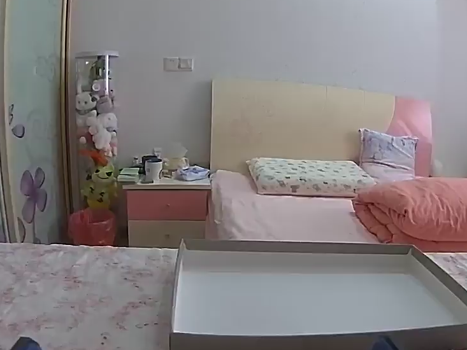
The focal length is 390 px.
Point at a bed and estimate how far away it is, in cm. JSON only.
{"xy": [295, 216], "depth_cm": 163.6}
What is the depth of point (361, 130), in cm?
222.9
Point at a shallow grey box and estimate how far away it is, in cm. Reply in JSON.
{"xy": [329, 338], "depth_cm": 30.5}
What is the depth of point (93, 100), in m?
2.015
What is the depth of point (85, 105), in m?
2.020
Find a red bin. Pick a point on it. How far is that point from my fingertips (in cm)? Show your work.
Where the fingertips would meet: pixel (207, 335), depth ~ 13.1 cm
Red bin: pixel (93, 225), depth ~ 198.8 cm
Forward = object depth - fingertip depth = 198.8 - 13.1 = 185.7 cm
Right of the fingertips ~ -60.2 cm
Down from the fingertips ~ -7.4 cm
Distance = sqrt(forward**2 + right**2 + down**2) = sqrt(185.7**2 + (-60.2)**2 + (-7.4)**2) = 195.4 cm
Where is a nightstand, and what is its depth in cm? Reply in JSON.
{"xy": [166, 206], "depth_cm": 209.2}
